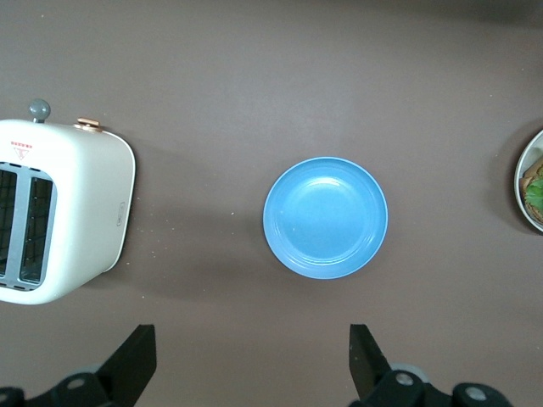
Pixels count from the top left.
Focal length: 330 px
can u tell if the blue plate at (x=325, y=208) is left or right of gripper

right

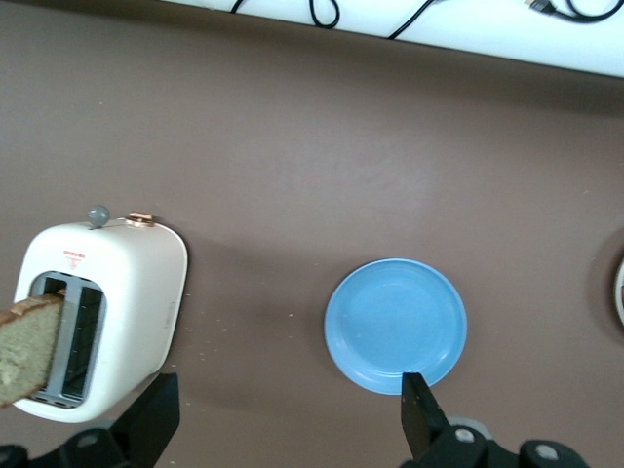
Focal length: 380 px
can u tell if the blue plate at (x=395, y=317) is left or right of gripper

right

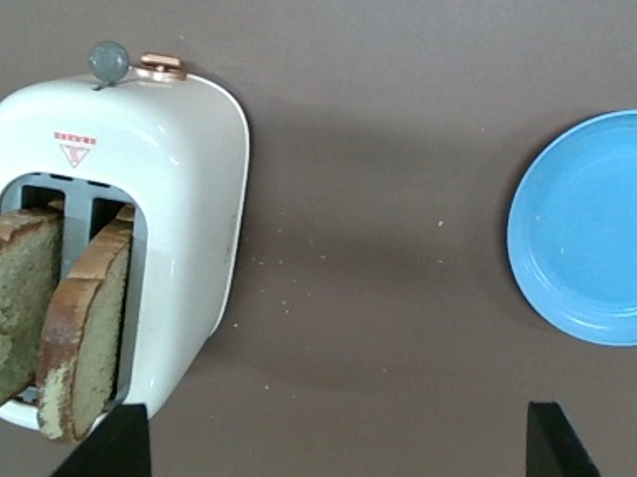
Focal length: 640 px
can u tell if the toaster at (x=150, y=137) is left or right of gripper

left

